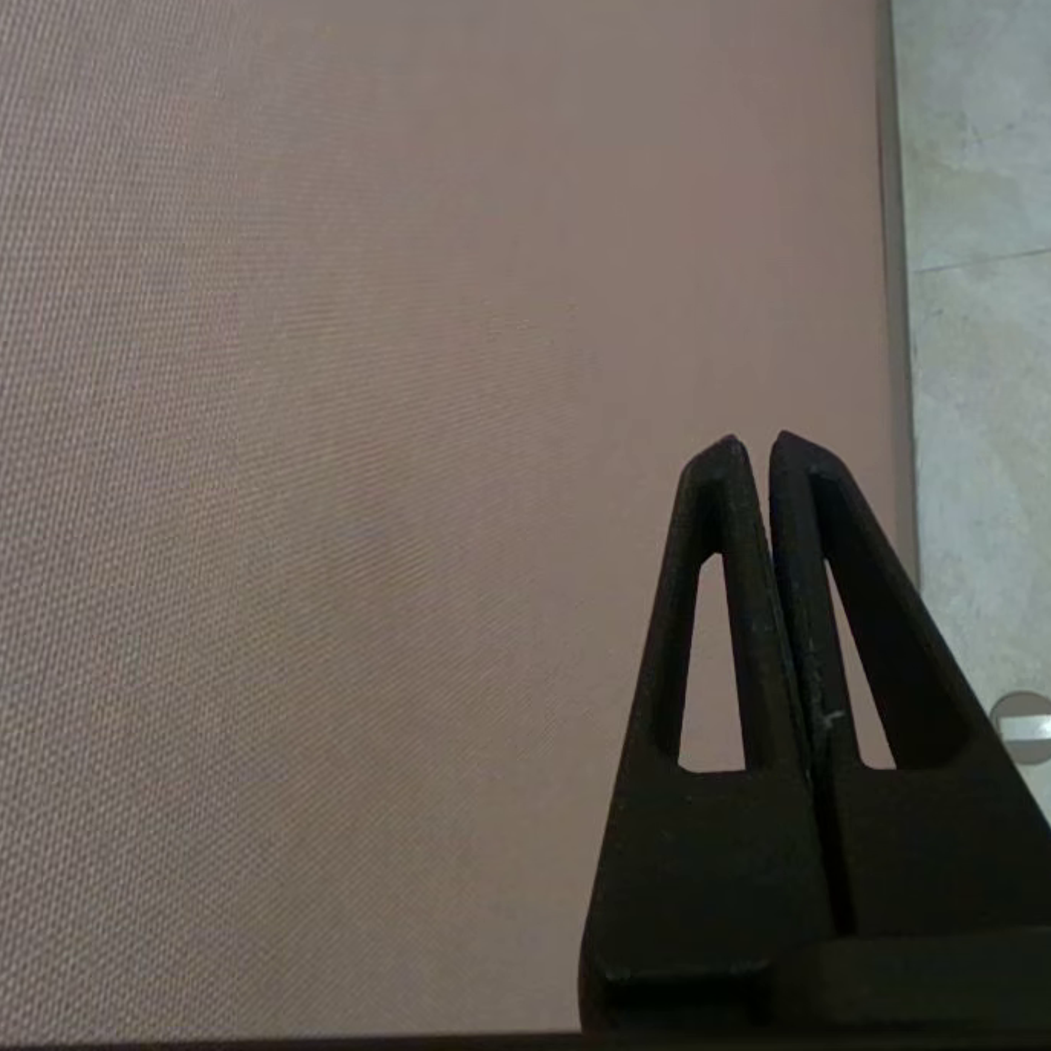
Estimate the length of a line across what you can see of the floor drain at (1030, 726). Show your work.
Physical size ≈ 5.8 cm
Opposite edges: (1011, 693), (1049, 758)
Size in the image = √((1049 - 1011)² + (758 - 693)²) = 75 px
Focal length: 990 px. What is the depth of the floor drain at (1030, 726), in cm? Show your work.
Depth = focal length · physical size / size in the image = 990 · 5.8 / 75 = 76.6 cm
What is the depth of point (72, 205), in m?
0.20
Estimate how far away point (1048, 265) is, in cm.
92.0
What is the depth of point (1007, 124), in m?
0.98
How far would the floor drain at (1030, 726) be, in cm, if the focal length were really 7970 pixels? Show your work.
Depth = focal length · physical size / size in the image = 7970 · 5.8 / 75 = 616.3 cm
